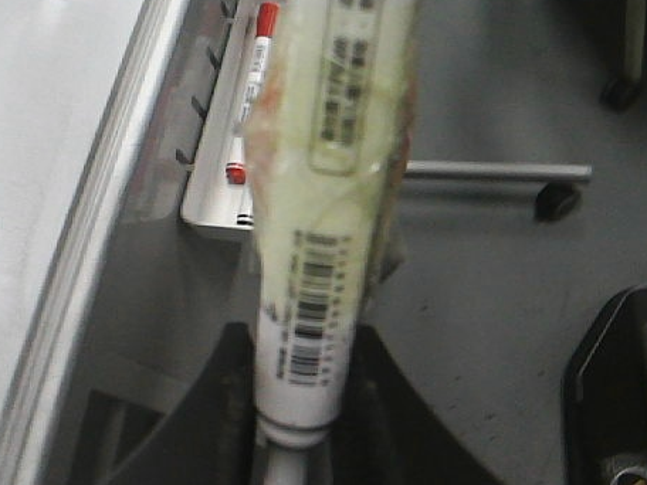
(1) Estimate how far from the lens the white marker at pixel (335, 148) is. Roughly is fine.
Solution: 9 cm
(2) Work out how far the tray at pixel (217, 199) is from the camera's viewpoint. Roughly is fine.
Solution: 44 cm
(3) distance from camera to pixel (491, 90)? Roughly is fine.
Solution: 124 cm
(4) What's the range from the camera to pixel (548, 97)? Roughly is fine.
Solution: 121 cm
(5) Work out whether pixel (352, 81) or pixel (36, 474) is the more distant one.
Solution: pixel (36, 474)
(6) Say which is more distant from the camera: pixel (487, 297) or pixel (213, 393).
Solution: pixel (487, 297)
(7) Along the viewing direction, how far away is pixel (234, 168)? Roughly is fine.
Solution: 45 cm
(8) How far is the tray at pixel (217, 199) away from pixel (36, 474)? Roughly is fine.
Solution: 22 cm
